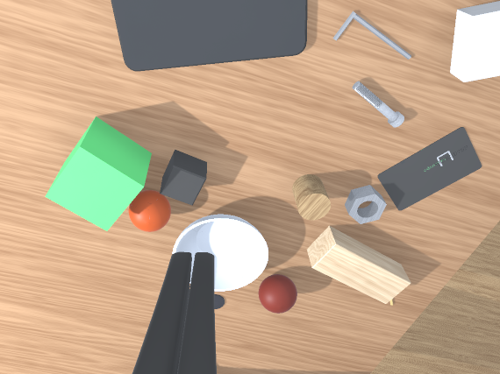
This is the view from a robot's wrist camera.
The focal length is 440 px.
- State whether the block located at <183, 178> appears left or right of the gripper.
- Left
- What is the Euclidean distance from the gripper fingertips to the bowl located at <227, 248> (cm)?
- 35.6 cm
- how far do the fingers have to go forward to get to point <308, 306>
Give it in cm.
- 27.2 cm
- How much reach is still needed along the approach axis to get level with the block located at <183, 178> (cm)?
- 24.0 cm
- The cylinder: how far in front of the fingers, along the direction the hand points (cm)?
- 24.3 cm
